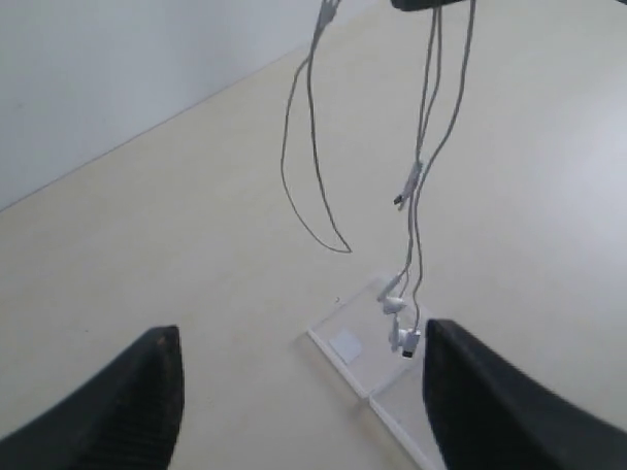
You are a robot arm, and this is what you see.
Where does the case at pixel <368, 319> sit, left or right, with respect to the gripper?

right

With 20 centimetres more along my pointing direction, would I still be short of the case at pixel <368, 319>?

yes

